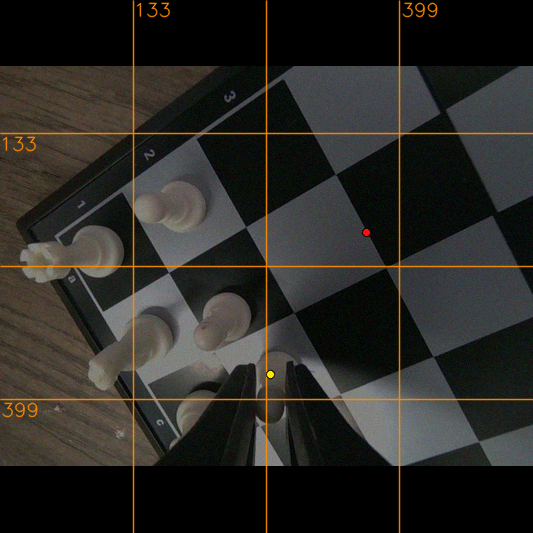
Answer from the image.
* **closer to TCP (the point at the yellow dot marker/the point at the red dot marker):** The point at the yellow dot marker
